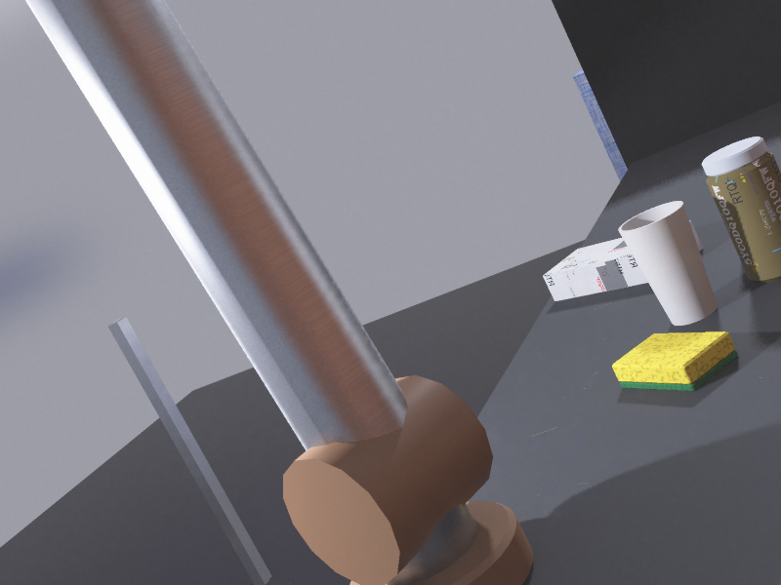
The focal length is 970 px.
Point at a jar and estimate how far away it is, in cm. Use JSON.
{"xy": [749, 204], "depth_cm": 93.7}
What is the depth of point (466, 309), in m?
5.472
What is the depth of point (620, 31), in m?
1.905
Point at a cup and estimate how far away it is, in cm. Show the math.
Location: (671, 261)
Endpoints: (647, 210), (701, 318)
Span in the image = √((701 − 647)² + (318 − 210)²) = 121 px
Actual span ≈ 12.3 cm
Distance from the camera = focal length × actual span / span in the image = 970 × 12.3 / 121 = 98.6 cm
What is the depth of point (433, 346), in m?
5.038
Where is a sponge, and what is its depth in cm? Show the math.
Location: (676, 361)
Endpoints: (614, 363), (732, 360)
Span in the image = √((732 − 614)² + (363 − 360)²) = 118 px
Actual span ≈ 10.3 cm
Distance from the camera = focal length × actual span / span in the image = 970 × 10.3 / 118 = 84.7 cm
